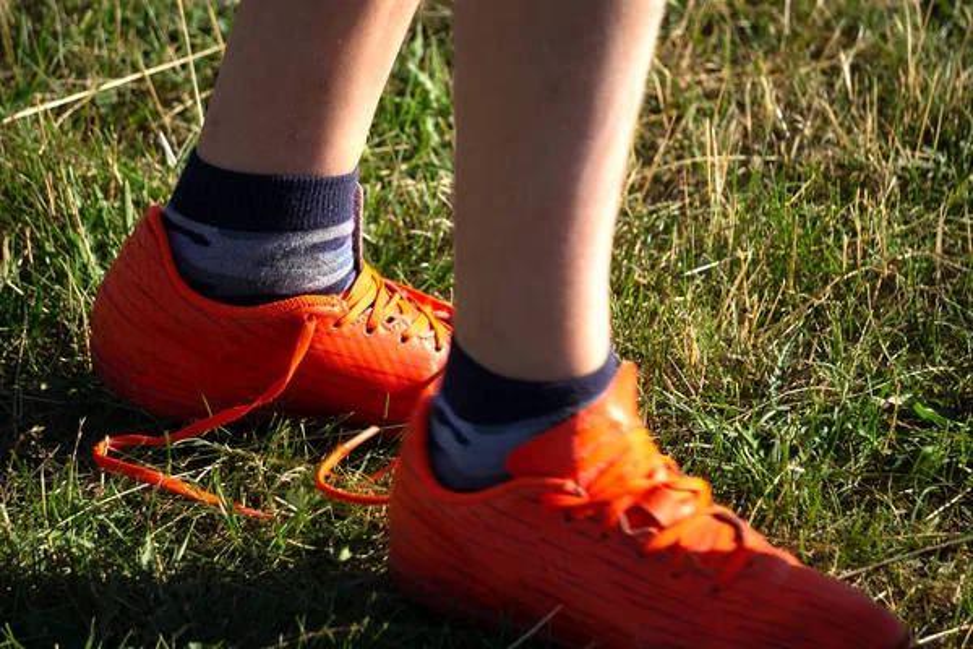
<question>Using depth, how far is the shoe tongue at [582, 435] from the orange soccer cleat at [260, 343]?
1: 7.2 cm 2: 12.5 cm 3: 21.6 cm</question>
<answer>3</answer>
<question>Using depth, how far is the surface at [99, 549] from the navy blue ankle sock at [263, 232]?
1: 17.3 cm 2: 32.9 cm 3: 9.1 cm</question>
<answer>1</answer>
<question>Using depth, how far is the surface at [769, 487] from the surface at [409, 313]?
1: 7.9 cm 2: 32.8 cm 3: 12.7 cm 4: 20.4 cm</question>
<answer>4</answer>
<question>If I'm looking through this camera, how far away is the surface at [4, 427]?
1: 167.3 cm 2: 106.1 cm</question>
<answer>2</answer>
